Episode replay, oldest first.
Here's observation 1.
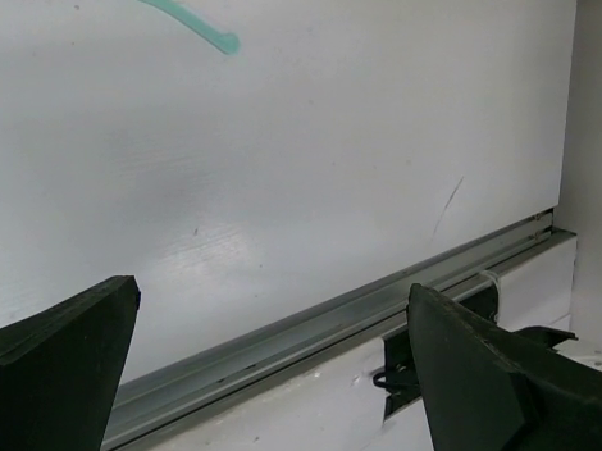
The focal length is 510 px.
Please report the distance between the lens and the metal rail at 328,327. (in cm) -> 52.5 centimetres.
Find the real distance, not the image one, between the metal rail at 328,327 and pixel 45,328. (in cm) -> 44.2 centimetres or so.
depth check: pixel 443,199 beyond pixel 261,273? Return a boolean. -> true
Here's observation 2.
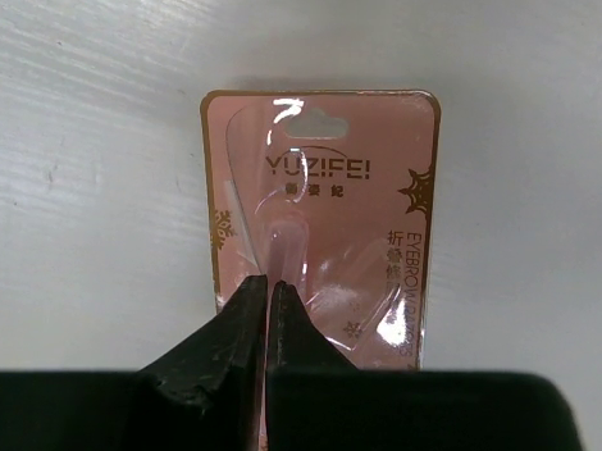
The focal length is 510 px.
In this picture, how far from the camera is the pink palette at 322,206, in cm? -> Roughly 14.8 centimetres.
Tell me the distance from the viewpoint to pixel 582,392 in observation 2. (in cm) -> The camera is 25.8 centimetres from pixel 582,392 in observation 2.
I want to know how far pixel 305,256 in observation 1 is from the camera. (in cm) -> Depth: 48.0 centimetres.
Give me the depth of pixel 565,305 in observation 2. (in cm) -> 23.0 centimetres or so.
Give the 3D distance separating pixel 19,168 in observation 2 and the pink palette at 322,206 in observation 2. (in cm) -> It's about 11.3 centimetres.
